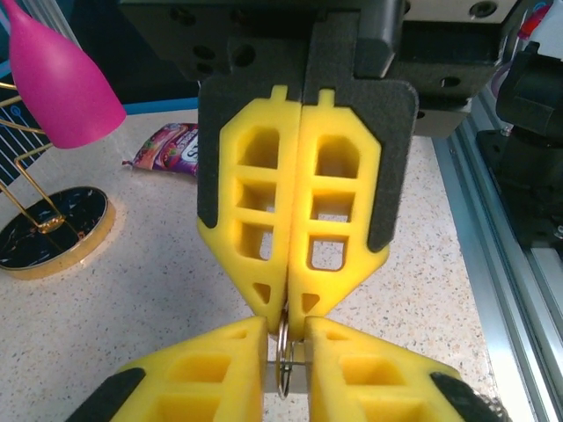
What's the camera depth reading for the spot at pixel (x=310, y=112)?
8.2 cm.

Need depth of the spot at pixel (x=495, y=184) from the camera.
40.4 cm.

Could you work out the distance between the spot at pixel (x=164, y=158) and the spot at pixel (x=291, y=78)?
47.5 cm.

